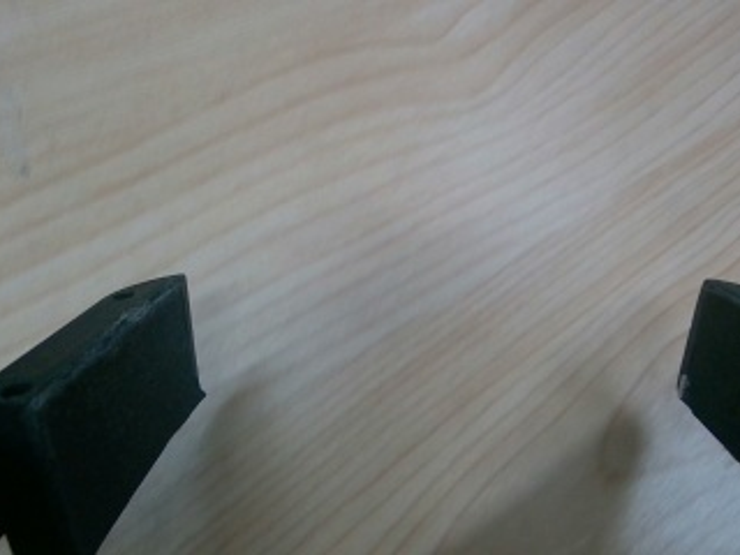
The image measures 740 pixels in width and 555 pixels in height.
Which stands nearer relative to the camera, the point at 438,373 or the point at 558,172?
the point at 438,373

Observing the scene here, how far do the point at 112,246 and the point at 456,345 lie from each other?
0.288ft

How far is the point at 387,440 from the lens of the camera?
0.104 meters

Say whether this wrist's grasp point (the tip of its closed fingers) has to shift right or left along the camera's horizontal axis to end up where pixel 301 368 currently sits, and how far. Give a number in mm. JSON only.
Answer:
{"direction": "left", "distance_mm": 29}

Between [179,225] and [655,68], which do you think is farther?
[655,68]

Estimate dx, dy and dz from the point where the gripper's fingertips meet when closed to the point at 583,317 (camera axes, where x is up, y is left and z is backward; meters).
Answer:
(-0.002, -0.036, -0.002)

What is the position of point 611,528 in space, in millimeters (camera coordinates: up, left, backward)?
(-49, -47, -95)

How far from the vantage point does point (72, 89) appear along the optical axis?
0.151 m

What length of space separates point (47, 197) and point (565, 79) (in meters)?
0.150

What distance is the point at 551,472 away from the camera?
0.100 meters

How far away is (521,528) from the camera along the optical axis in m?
0.096

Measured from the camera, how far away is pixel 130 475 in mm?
71

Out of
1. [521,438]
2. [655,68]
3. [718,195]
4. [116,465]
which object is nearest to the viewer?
[116,465]

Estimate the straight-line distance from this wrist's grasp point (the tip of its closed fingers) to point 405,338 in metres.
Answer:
0.009

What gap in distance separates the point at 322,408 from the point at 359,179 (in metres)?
0.061

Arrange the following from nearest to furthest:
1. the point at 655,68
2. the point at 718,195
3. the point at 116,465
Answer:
the point at 116,465
the point at 718,195
the point at 655,68

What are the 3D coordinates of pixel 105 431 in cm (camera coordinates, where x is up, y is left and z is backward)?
(-2.0, 3.4, -6.6)

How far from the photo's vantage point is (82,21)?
0.540 feet

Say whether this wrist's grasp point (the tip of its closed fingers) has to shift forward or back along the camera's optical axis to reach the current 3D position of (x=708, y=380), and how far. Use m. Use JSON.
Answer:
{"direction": "back", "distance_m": 0.031}

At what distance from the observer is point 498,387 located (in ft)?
0.355

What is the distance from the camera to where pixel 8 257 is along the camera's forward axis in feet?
0.414

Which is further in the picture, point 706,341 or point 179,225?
point 179,225

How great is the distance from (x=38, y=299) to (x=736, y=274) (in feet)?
0.552

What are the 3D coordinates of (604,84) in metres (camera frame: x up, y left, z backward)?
(0.058, -0.071, -0.148)

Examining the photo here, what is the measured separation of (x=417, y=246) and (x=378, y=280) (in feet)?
0.045

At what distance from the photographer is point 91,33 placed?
16.2 cm
